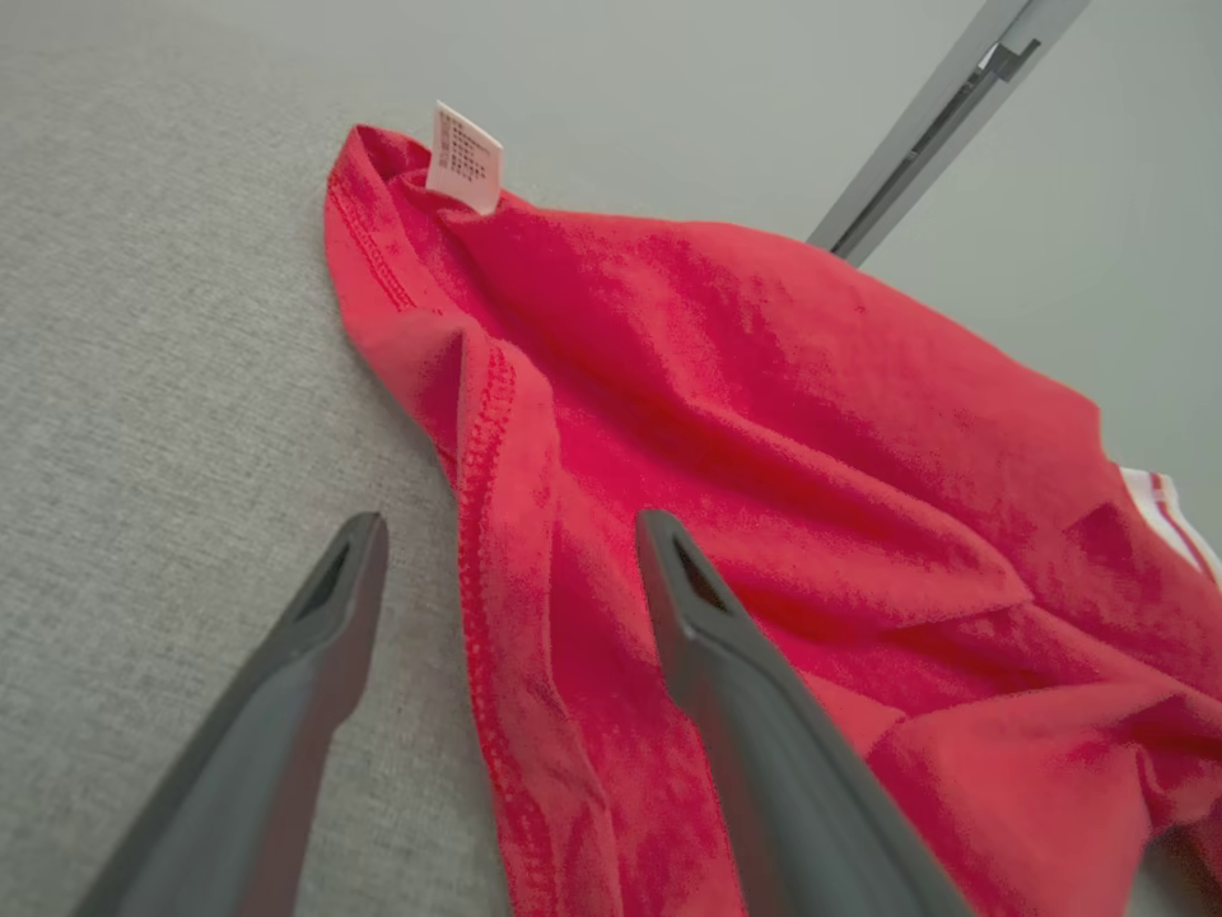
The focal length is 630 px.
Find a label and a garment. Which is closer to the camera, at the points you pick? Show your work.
Label: pixel (465, 158), depth ≈ 19.5 cm
Garment: pixel (797, 382), depth ≈ 16.7 cm
Compare the depths: 16.7 < 19.5
Closer to the camera: garment
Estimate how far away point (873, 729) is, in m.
0.133
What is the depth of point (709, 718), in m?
0.075
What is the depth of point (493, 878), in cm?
11.3
